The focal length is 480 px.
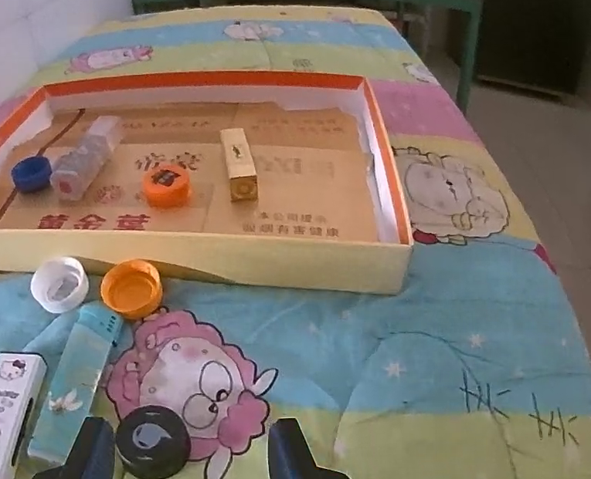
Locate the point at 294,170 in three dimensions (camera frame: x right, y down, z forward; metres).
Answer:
(0.000, -0.048, 0.327)

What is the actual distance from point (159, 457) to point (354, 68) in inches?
18.24

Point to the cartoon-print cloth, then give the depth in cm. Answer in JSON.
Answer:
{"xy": [435, 381], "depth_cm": 20.7}

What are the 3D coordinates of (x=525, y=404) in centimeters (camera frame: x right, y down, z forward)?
(11.3, 7.2, 19.8)

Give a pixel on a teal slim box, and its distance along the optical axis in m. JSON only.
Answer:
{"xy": [76, 377], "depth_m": 0.185}

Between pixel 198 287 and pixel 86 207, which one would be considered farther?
pixel 86 207

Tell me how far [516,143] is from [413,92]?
4.426 ft

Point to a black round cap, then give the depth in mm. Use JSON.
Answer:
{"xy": [153, 443], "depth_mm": 163}

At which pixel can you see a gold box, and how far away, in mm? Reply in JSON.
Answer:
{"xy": [239, 163], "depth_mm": 299}

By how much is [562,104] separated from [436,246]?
222.0 centimetres

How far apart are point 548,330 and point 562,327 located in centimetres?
1.1

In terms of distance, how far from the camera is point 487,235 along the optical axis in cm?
29.1

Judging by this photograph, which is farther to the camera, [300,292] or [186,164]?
[186,164]

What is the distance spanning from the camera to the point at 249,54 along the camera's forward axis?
21.31 inches

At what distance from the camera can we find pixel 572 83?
1966 mm

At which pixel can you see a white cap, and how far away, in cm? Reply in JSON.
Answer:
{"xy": [60, 282], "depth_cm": 23.3}

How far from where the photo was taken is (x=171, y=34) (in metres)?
0.628

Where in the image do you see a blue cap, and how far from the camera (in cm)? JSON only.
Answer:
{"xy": [32, 174], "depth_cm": 30.2}

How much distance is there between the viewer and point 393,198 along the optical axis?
0.896 ft

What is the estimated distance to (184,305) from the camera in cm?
23.2

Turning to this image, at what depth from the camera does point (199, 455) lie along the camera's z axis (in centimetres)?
17.2

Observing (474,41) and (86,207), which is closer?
(86,207)

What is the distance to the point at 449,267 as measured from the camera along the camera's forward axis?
0.266 metres
